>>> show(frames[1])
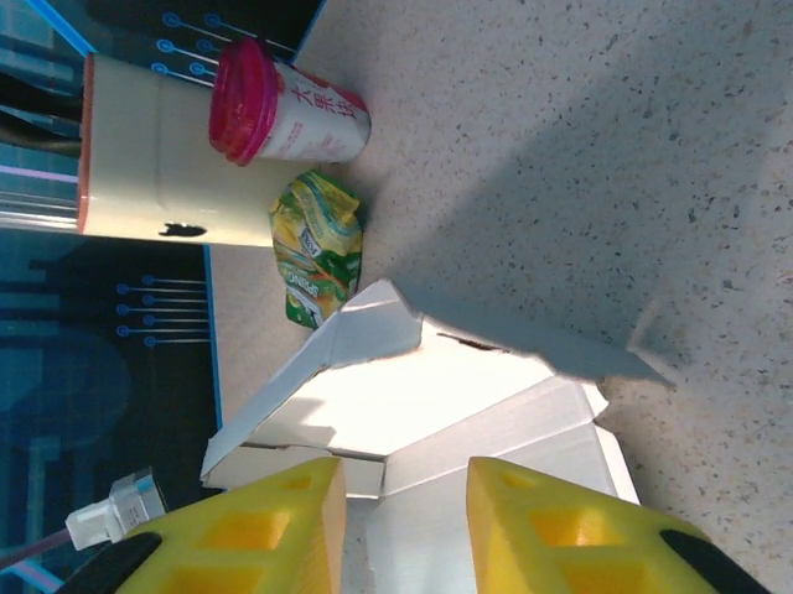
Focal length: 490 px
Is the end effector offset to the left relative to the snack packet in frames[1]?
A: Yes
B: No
B
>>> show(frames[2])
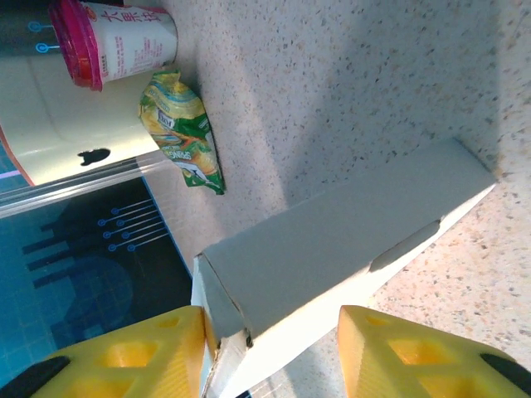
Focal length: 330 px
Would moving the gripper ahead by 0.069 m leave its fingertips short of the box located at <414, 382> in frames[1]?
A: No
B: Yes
B
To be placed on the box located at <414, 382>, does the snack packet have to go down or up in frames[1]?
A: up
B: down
B
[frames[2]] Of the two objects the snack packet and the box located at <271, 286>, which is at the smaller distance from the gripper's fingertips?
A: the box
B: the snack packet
A
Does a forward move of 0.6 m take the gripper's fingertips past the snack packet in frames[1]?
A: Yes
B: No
A
